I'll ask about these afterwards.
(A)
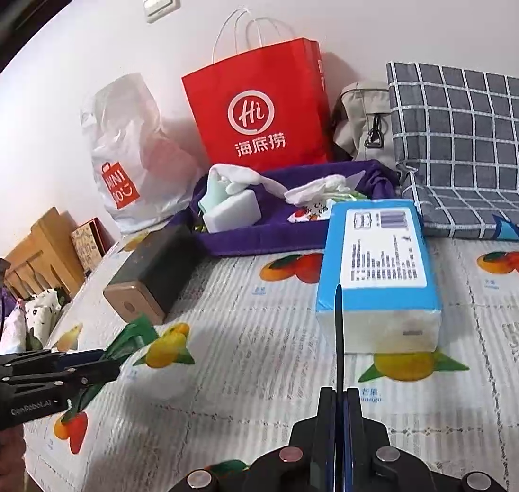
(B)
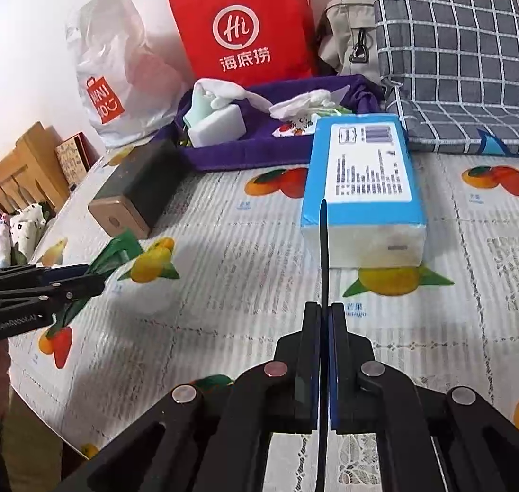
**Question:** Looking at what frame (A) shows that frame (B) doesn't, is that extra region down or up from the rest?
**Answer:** up

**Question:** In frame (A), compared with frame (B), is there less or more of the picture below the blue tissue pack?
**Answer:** less

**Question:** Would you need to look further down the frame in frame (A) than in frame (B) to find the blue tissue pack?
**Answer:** yes

